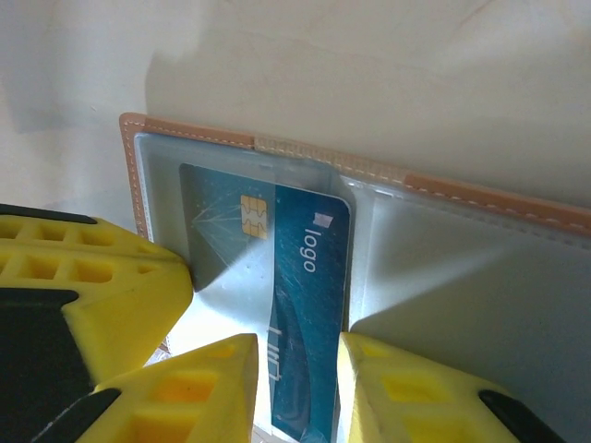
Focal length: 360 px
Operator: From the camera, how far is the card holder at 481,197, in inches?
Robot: I'd estimate 2.6in.
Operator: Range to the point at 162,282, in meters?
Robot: Looks like 0.107m.
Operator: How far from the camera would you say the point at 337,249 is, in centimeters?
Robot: That's 8.8cm.
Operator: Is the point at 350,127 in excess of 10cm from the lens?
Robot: No
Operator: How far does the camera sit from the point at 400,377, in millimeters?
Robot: The camera is 71mm from the point at 400,377.
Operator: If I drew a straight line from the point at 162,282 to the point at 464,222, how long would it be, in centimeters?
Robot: approx 8.3cm
